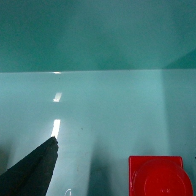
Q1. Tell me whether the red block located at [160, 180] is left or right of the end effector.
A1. right

